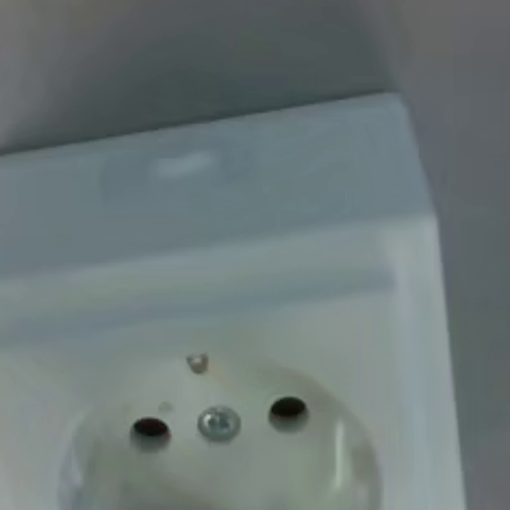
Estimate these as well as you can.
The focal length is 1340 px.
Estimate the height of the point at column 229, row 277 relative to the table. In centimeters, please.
4.7 cm
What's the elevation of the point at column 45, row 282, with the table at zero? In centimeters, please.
4.5 cm
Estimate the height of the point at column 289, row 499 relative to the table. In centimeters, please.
3.5 cm
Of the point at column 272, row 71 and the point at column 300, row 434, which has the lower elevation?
the point at column 272, row 71
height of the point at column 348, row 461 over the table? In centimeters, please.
4.1 cm
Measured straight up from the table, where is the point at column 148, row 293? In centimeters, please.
4.7 cm
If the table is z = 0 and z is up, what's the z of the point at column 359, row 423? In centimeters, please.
4.9 cm
